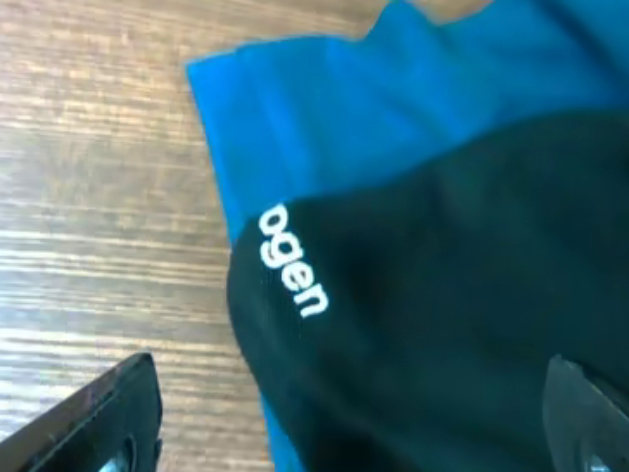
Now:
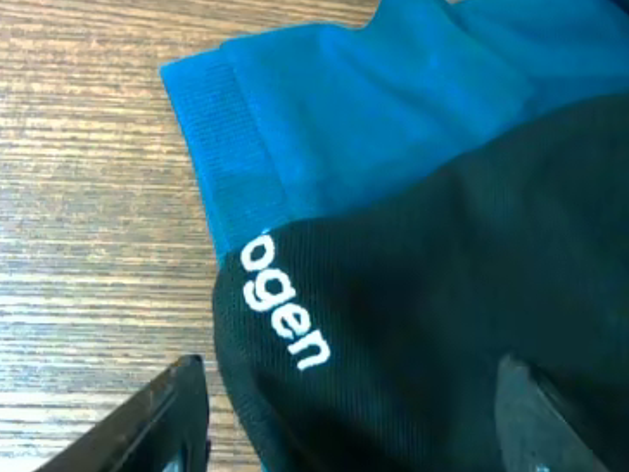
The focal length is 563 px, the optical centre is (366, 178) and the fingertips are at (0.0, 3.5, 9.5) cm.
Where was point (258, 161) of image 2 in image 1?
[267, 149]
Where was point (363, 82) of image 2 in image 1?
[360, 88]
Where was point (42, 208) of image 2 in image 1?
[77, 179]
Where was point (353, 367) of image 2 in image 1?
[345, 316]
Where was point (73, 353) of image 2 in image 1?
[103, 302]
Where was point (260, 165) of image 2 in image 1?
[269, 152]
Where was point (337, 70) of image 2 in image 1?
[338, 76]
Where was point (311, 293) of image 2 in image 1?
[315, 255]
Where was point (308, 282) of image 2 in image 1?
[312, 247]
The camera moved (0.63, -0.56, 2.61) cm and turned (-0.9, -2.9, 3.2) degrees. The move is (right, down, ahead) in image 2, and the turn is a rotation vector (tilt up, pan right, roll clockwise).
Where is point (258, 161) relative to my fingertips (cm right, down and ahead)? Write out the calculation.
In image 1: (267, 149)
Lens distortion: small
Without the rotation = (267, 149) rotated by (0.9, 2.9, -3.2) degrees = (294, 145)
Parallax in x = 294 - 258 = 36 px
Pixels from centre = 294 - 366 = -72 px
Depth = (focal length * move right - pixels from centre * move ahead) / parallax = (563 * 0.63 - (-72) * 2.61) / 36 = (354.69 - (-187.92)) / 36 = 542.61 / 36 = 15.1 cm
Right of the camera = (x - centre x) * depth / focal length = (258 - 366) * 15.1 / 563 = -2.9 cm
Down from the camera = (y - centre y) * depth / focal length = (161 - 178) * 15.1 / 563 = -0.5 cm
Offset = (right, down, depth) - fingertips = (-2.9, -0.5, 15.1) - (0.0, 3.5, 9.5) = (-2.9, -4.0, 5.6) cm
If I closed now, would that point be between the fingertips? no
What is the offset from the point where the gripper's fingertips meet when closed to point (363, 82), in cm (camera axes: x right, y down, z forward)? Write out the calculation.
In image 1: (360, 88)
Lens distortion: small
Without the rotation = (360, 88) rotated by (0.9, 2.9, -3.2) degrees = (383, 79)
Parallax in x = 383 - 363 = 20 px
Pixels from centre = 383 - 366 = 17 px
Depth = (focal length * move right - pixels from centre * move ahead) / parallax = (563 * 0.63 - 17 * 2.61) / 20 = (354.69 - 44.37) / 20 = 310.32 / 20 = 15.5 cm
Right of the camera = (x - centre x) * depth / focal length = (363 - 366) * 15.5 / 563 = -0.1 cm
Down from the camera = (y - centre y) * depth / focal length = (82 - 178) * 15.5 / 563 = -2.6 cm
Offset = (right, down, depth) - fingertips = (-0.1, -2.6, 15.5) - (0.0, 3.5, 9.5) = (-0.1, -6.1, 6.0) cm
If I closed now, would that point be between the fingertips? no
